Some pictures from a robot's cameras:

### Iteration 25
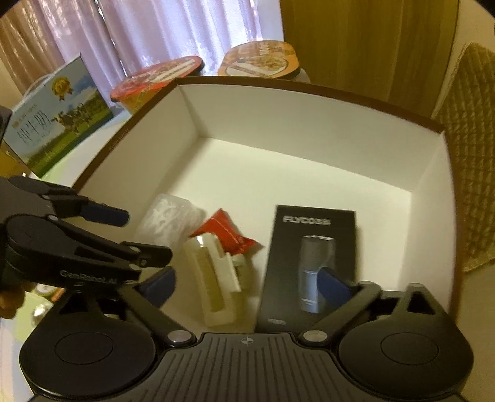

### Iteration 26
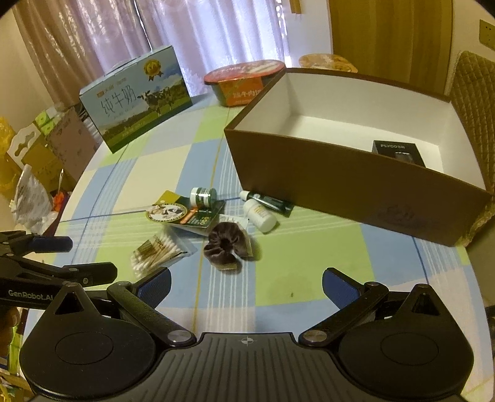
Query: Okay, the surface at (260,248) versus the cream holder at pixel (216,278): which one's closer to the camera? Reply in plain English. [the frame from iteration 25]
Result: Between the surface at (260,248) and the cream holder at pixel (216,278), the one more in the foreground is the cream holder at pixel (216,278).
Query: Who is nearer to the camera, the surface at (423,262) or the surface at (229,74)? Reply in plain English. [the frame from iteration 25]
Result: The surface at (423,262) and the surface at (229,74) differ in depth, and the closer of them is the surface at (423,262).
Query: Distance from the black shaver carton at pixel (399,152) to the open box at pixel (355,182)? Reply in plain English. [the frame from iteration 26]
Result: The distance separating the open box at pixel (355,182) and the black shaver carton at pixel (399,152) is roughly 5.2 inches.
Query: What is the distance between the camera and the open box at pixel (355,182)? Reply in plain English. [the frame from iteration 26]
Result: From the lens, the open box at pixel (355,182) is about 9.5 inches away.
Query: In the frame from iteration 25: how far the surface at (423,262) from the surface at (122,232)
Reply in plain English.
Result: Straight-line distance, the surface at (423,262) to the surface at (122,232): 13.4 inches.
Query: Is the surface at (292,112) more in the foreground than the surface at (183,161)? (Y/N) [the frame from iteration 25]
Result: Y.
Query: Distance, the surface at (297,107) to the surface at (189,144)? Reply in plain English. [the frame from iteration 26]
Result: The distance separating the surface at (297,107) and the surface at (189,144) is roughly 9.9 inches.
